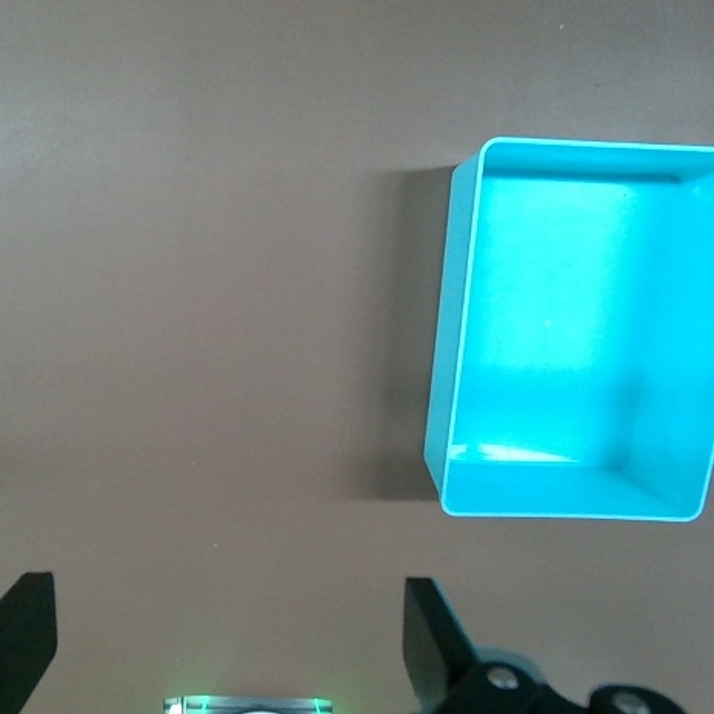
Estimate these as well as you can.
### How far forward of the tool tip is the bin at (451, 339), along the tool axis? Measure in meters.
0.395 m

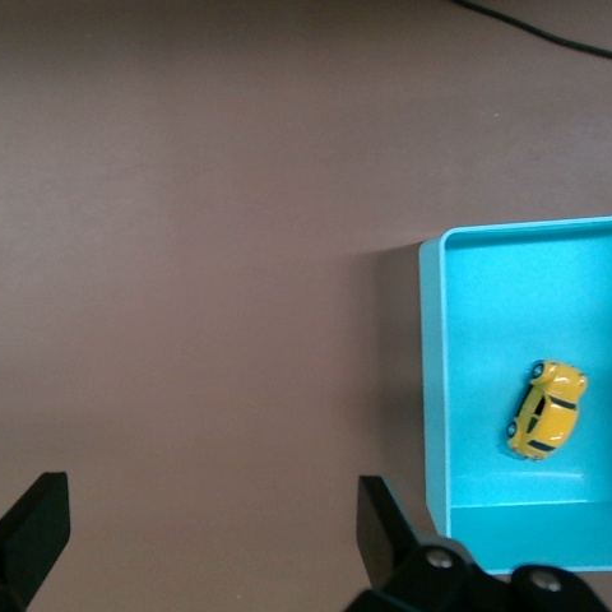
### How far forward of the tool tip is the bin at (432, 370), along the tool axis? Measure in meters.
0.330 m

